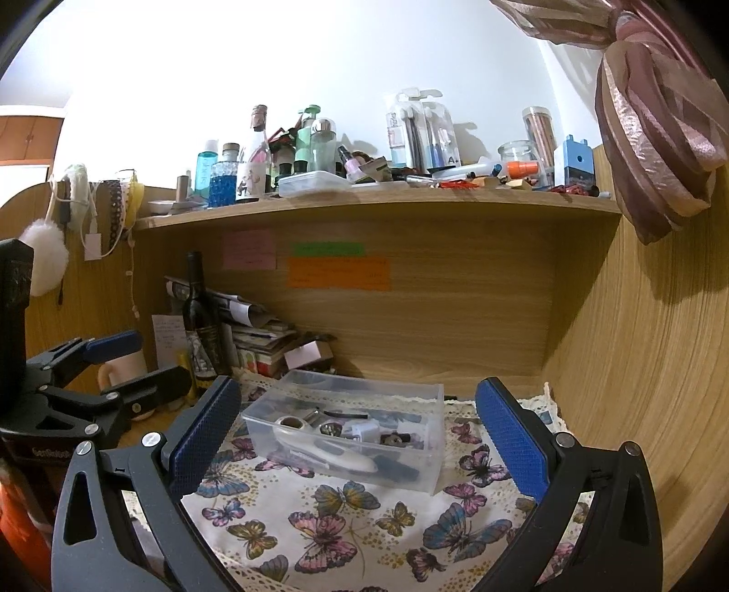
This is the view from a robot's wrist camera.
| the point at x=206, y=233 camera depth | 60.4 centimetres |
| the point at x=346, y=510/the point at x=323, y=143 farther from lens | The point at x=323, y=143 |
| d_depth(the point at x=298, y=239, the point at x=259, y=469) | 23.4 centimetres |
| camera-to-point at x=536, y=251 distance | 43.1 centimetres |
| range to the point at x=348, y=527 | 23.4 centimetres |
